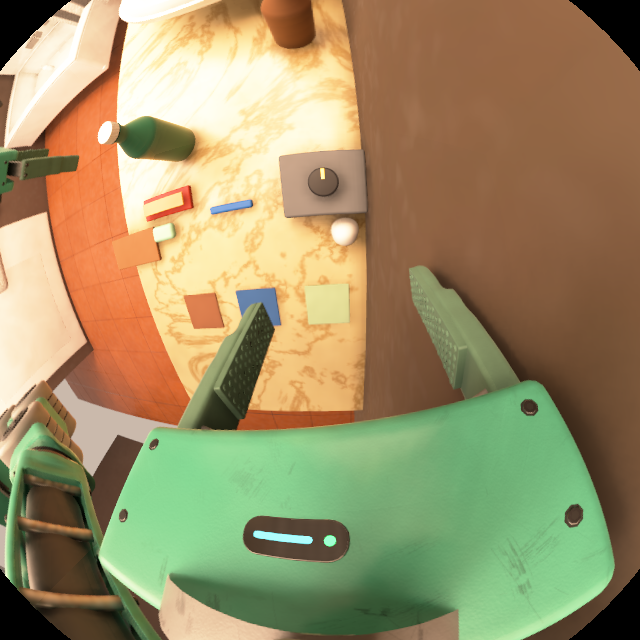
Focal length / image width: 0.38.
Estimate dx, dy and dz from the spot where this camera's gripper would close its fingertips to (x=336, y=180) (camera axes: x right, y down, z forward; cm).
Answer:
(1.5, -20.0, 18.5)

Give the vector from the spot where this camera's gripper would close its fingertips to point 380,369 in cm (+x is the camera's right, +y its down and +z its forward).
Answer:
(7.8, 8.5, 19.9)

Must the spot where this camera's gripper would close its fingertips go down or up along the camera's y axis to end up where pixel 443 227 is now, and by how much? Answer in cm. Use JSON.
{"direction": "up", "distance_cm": 3.5}

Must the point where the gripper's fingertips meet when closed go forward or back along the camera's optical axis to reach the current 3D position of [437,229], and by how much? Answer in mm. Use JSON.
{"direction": "back", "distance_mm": 28}

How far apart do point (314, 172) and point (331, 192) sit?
0.041 metres

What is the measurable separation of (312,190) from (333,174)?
0.135 ft

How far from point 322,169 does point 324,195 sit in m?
0.042

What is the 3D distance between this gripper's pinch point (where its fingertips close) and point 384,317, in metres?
0.172

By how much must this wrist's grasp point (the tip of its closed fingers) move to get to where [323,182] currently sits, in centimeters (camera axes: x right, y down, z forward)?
(-0.5, -19.7, 18.8)

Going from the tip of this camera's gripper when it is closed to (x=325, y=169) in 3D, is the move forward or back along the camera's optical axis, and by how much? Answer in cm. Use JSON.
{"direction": "forward", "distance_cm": 17.7}

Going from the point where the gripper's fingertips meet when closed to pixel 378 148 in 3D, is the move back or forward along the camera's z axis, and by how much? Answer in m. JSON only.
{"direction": "forward", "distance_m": 0.082}

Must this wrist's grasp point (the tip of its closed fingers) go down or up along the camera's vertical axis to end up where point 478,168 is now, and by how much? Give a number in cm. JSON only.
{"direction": "up", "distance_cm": 4.4}

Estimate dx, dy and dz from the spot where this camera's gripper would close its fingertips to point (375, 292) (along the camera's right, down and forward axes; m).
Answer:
(0.075, -0.029, 0.222)

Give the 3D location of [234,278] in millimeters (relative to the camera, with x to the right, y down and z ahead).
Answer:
(-180, -87, 489)

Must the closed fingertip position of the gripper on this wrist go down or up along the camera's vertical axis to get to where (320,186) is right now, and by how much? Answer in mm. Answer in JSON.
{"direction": "up", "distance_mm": 192}

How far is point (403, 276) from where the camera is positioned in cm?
19.9

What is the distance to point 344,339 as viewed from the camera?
54.7 cm

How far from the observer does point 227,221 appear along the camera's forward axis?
43.1 centimetres

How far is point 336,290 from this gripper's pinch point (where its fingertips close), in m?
0.345

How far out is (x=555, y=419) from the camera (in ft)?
0.094
